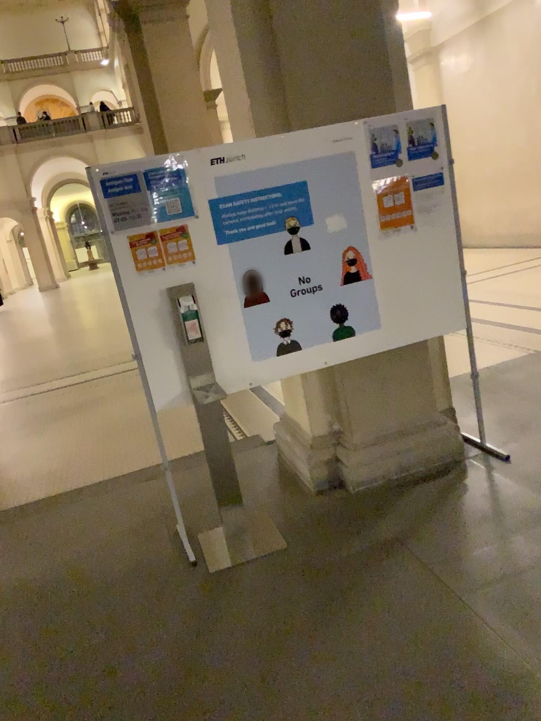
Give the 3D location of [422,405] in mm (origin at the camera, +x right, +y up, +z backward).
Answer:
(890, -307, -3453)

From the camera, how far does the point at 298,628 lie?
2.32m

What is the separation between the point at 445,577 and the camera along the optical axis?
246 centimetres

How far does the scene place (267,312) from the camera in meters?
3.04

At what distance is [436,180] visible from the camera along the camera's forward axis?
3170mm

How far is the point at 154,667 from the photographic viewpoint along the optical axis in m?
2.28

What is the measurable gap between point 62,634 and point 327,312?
195 cm

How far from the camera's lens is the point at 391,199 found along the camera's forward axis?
312 centimetres

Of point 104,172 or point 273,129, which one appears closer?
point 104,172

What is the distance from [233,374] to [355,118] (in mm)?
1452

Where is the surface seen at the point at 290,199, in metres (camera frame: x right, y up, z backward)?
(0.11, 0.76, -2.97)

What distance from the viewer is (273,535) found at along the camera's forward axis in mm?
3039

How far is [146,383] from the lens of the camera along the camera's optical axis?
114 inches

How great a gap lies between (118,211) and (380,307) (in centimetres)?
144

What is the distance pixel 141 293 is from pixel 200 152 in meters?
0.73

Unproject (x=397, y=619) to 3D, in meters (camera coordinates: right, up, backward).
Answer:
(0.49, -1.02, -2.27)

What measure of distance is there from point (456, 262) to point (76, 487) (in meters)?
2.97

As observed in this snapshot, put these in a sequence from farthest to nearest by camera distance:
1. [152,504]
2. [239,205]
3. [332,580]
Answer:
[152,504] > [239,205] > [332,580]

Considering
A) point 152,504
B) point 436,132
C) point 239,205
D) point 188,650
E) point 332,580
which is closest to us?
point 188,650

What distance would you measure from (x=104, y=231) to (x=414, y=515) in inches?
80.2

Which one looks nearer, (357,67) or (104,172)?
(104,172)

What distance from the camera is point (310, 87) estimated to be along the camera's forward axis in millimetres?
2986

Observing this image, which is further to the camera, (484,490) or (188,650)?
(484,490)
